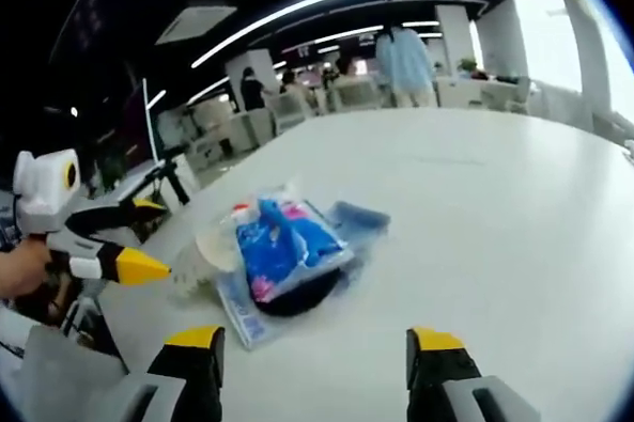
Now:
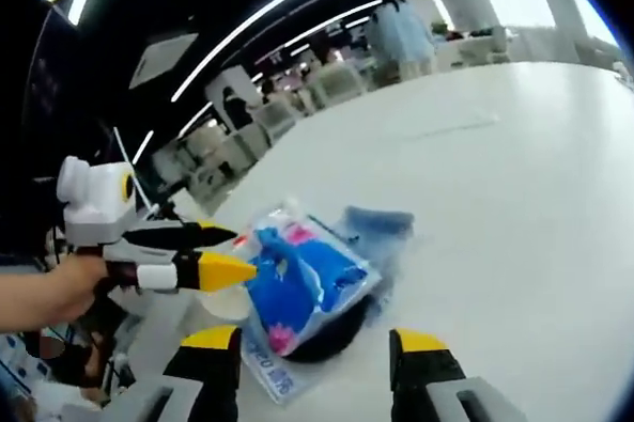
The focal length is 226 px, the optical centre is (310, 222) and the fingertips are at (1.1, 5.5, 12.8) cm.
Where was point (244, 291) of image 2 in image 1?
[237, 248]
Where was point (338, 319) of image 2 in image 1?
[313, 281]
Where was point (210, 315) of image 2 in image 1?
[204, 260]
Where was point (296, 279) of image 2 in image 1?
[286, 241]
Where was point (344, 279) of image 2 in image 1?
[325, 251]
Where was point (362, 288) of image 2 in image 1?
[338, 258]
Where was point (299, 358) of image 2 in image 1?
[273, 311]
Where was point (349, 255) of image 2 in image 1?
[332, 235]
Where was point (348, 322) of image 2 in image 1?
[320, 286]
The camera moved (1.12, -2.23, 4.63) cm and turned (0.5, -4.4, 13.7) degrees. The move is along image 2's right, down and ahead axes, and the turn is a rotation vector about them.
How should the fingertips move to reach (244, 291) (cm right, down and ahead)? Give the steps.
In image 1: (237, 248)
Lens distortion: small
Corrected for the turn = (237, 248) rotated by (-0.5, 4.4, -13.7) degrees = (264, 264)
Shift in y = 264 - 291 = -27 px
Pixels from centre = 264 - 222 = 42 px
Depth = (focal length × move down - pixels from centre × move ahead) / shift = (226 × (-2.23) - 42 × 4.63) / (-27) = (-503.98 - 194.46) / (-27) = -698.44 / (-27) = 25.9 cm
Right of the camera ≈ -8.0 cm
Down from the camera ≈ 8.4 cm
From the fingertips = (right, down, depth) - fingertips = (-8.0, 8.4, 25.9) - (1.1, 5.5, 12.8) = (-9.1, 2.9, 13.1) cm
Would the fingertips close on that exact spot? no
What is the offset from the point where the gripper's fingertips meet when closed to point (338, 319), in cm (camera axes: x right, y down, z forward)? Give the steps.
In image 1: (313, 281)
Lens distortion: too large to triangulate
Depth ≈ 17.7 cm
Right of the camera ≈ 2.4 cm
Down from the camera ≈ 8.2 cm
From the fingertips = (right, down, depth) - fingertips = (2.4, 8.2, 17.7) - (1.1, 5.5, 12.8) = (1.3, 2.7, 4.9) cm
Would the fingertips close on that exact spot? no
